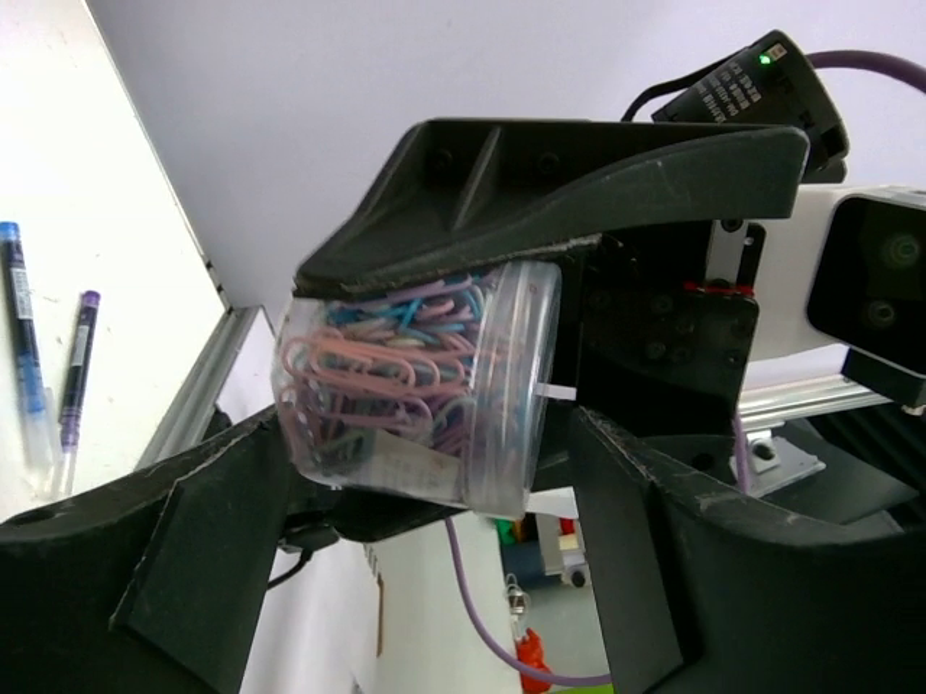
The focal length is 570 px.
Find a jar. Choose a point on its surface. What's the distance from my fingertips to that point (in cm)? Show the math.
Where the fingertips would meet: pixel (431, 416), depth ≈ 14.9 cm
Jar: pixel (420, 391), depth ≈ 10.6 cm
Forward = object depth − fingertip depth = 10.6 − 14.9 = -4.3 cm
Right of the fingertips ≈ -0.1 cm
Down from the fingertips ≈ -1.0 cm
Total distance = √(forward² + right² + down²) = √((-4.3)² + (-0.1)² + (-1.0)²) = 4.4 cm
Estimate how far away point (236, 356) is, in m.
0.61
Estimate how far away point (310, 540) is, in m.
0.44
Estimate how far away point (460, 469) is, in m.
0.11
